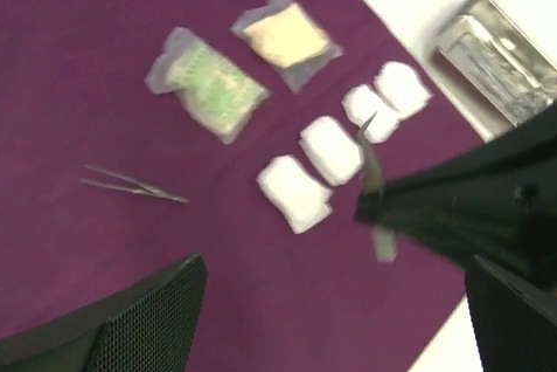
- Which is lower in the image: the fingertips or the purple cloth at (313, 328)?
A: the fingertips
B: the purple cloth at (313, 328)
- B: the purple cloth at (313, 328)
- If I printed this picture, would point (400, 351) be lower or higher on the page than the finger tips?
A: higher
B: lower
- B: lower
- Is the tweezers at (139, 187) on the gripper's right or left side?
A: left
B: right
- A: left
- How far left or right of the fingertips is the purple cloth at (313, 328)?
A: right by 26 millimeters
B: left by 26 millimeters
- B: left by 26 millimeters
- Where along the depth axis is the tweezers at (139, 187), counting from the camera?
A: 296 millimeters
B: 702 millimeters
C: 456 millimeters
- C: 456 millimeters
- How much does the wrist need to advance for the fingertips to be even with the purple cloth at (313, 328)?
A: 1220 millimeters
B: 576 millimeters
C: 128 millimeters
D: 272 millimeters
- C: 128 millimeters
